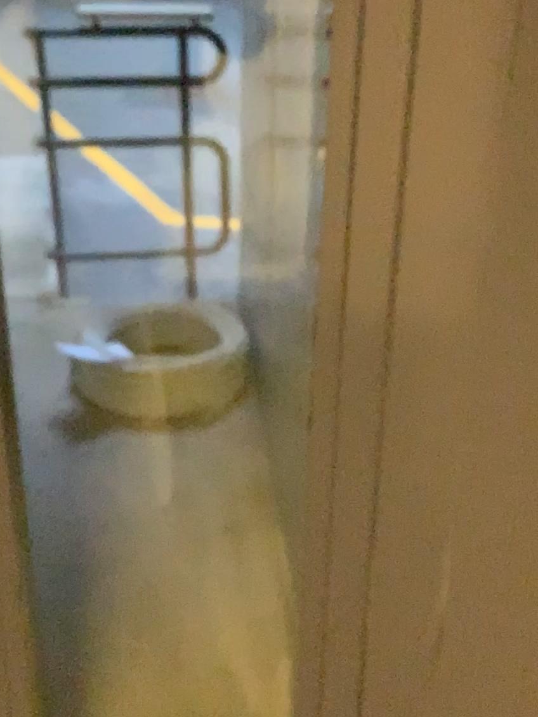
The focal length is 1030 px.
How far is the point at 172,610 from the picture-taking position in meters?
2.11

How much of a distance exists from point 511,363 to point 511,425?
6cm

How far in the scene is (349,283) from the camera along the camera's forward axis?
0.80 m

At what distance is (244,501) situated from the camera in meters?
2.44

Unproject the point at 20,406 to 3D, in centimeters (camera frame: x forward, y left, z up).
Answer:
(255, 62, -12)

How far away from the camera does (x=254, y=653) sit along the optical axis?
2.01m

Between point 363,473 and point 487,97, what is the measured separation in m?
0.33

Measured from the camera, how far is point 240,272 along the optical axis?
8.53 feet

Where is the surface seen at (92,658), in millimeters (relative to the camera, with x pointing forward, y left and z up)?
(1987, 341, -579)

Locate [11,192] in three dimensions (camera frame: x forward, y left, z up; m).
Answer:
(2.10, 0.53, 0.34)

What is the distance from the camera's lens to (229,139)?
2245 mm

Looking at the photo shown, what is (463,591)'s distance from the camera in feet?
3.13

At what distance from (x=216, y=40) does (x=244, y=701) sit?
120 centimetres

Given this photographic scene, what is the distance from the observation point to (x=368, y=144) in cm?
75

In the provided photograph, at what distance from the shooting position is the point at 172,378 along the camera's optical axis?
7.50 feet
